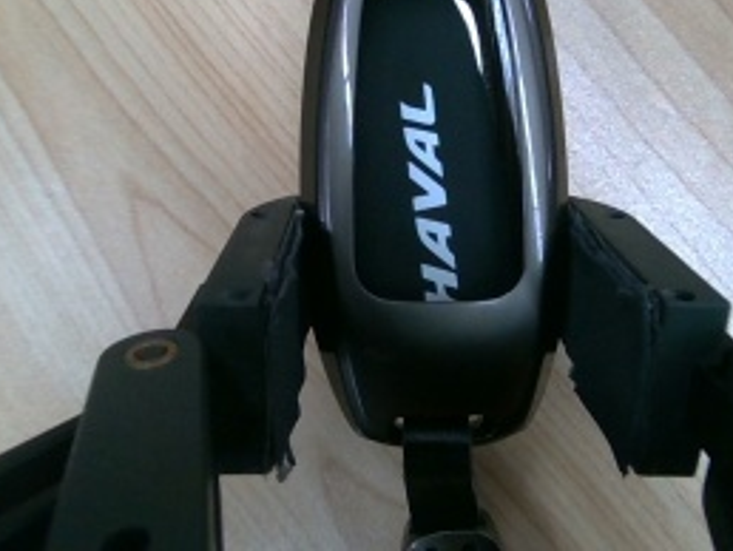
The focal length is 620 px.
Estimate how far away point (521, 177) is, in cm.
8.7
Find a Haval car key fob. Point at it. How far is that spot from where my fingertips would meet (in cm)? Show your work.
Where the fingertips would meet: at (428, 245), depth ~ 11.2 cm
Haval car key fob: at (433, 160), depth ~ 8.8 cm
Ahead = object depth - fingertip depth = 8.8 - 11.2 = -2.4 cm
Right of the fingertips ~ -0.1 cm
Down from the fingertips ~ -1.4 cm
Total distance = sqrt(ahead**2 + right**2 + down**2) = sqrt((-2.4)**2 + (-0.1)**2 + (-1.4)**2) = 2.8 cm
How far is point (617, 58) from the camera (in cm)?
12.5
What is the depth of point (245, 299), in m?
0.072
